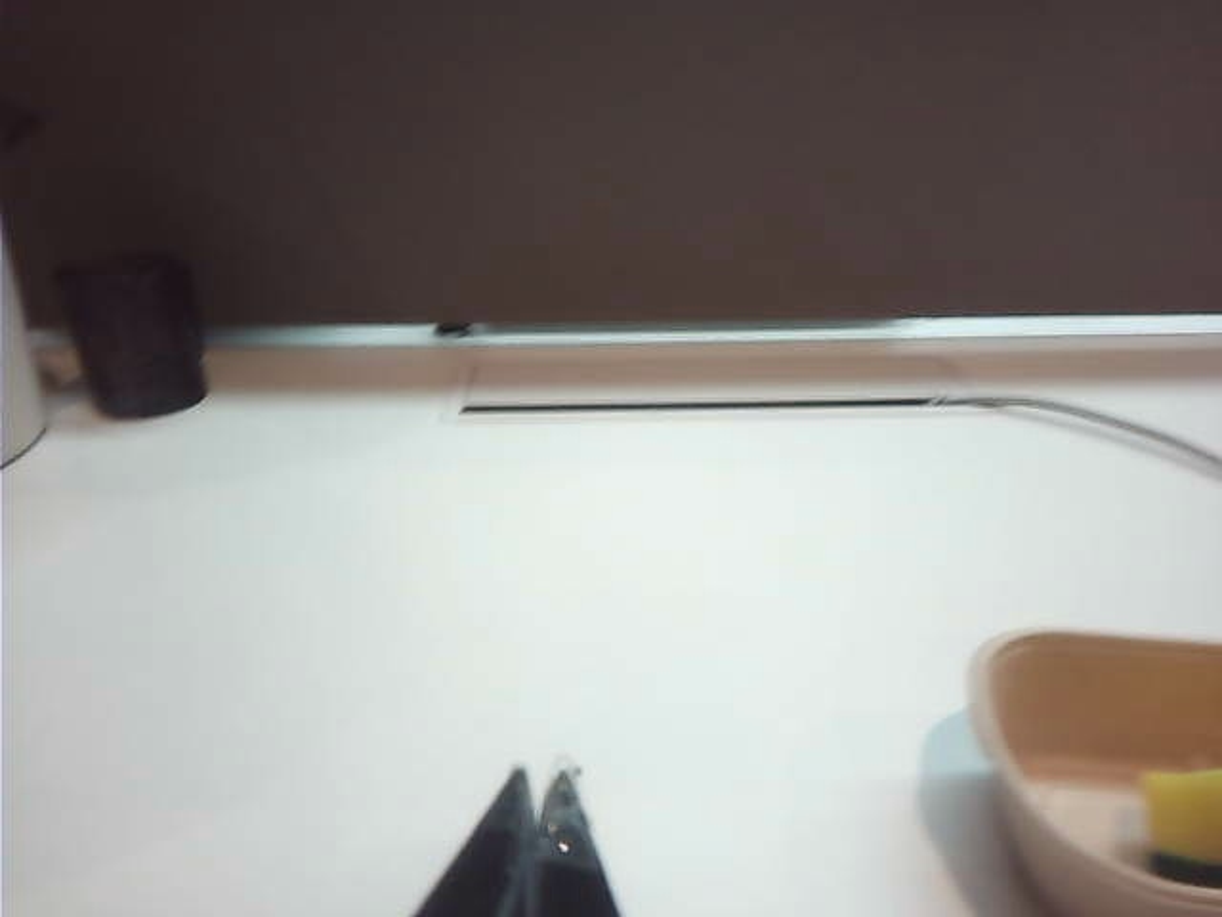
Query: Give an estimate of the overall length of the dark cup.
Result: ~10.7 centimeters
